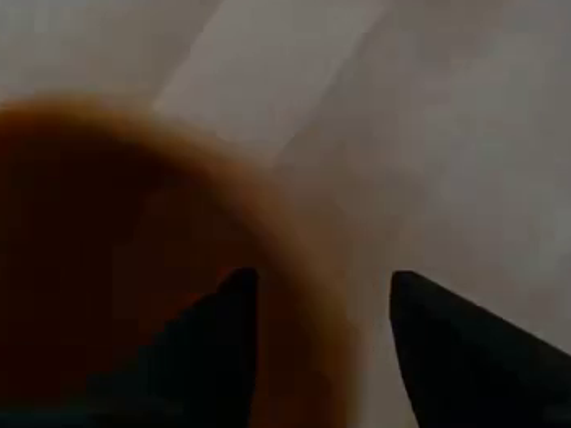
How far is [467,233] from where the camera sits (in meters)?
0.153

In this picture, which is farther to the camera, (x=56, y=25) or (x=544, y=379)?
(x=56, y=25)

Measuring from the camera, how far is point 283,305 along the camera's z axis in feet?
0.531

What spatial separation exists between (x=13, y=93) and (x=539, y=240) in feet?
0.552

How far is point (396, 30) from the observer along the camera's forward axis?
0.151 m

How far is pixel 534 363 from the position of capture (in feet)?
0.220

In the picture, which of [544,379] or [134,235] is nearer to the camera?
[544,379]

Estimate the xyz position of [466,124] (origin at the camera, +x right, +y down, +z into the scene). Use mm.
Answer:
(51, -26, 151)

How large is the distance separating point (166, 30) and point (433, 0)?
80 millimetres

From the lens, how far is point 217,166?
0.162 meters

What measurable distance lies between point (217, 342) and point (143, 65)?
115mm

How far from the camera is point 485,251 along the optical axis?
0.500ft

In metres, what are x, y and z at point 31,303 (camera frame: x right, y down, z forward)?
(-0.079, 0.028, 0.162)

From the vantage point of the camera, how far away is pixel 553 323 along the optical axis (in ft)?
0.497

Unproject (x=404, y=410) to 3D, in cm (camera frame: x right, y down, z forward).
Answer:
(3.6, 6.0, 16.2)

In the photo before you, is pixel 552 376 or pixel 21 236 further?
pixel 21 236

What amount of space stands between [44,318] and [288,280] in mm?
78

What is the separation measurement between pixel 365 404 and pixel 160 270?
0.076m

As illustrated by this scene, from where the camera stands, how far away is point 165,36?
16.0 cm

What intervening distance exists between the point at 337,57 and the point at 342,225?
0.049 m

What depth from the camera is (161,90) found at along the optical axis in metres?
0.162
